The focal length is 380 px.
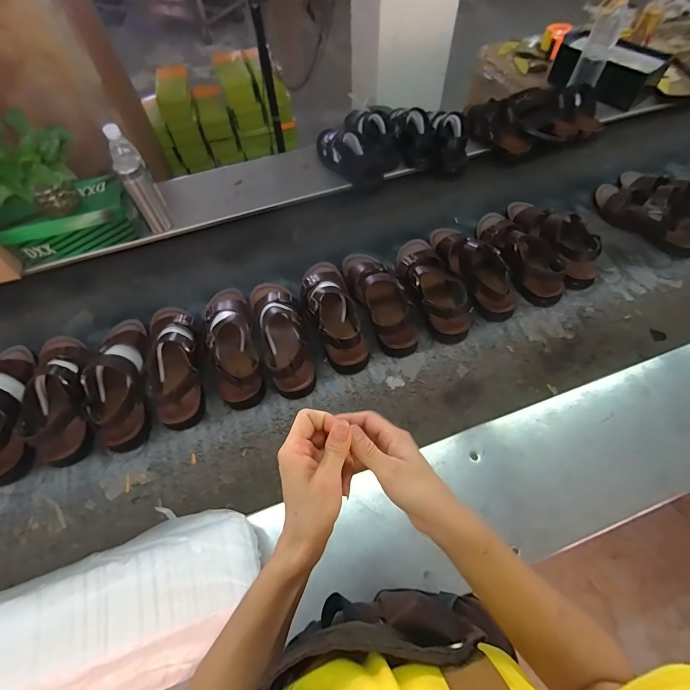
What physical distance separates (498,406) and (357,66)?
2.231m

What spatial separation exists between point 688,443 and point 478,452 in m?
0.376

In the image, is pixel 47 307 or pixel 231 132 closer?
pixel 47 307

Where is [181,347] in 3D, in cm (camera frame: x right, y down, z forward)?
(-31.9, 0.4, 73.5)

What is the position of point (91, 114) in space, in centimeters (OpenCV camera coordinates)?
(-75.8, -68.9, 113.0)

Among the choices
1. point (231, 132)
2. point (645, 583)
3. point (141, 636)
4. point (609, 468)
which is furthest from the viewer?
point (231, 132)

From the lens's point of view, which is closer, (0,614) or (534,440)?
(0,614)

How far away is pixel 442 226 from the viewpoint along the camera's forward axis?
975 millimetres

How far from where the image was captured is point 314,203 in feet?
3.386

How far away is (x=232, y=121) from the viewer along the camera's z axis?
183.1cm

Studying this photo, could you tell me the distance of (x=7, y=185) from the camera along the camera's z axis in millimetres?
746

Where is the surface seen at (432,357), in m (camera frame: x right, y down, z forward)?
(0.189, 0.028, 0.812)

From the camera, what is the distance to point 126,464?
0.716 meters

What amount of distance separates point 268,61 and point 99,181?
971 millimetres

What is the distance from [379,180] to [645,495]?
0.928m

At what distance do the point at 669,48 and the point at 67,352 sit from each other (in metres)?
2.165

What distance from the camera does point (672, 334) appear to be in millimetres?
801

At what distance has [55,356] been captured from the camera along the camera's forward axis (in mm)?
773

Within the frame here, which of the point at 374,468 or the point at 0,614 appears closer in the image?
the point at 374,468

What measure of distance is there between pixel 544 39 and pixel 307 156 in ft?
3.676

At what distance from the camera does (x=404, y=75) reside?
2.002 m

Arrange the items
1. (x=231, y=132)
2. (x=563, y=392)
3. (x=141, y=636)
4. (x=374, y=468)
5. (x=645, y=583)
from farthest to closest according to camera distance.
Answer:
(x=231, y=132)
(x=645, y=583)
(x=563, y=392)
(x=141, y=636)
(x=374, y=468)

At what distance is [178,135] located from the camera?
1.804 metres
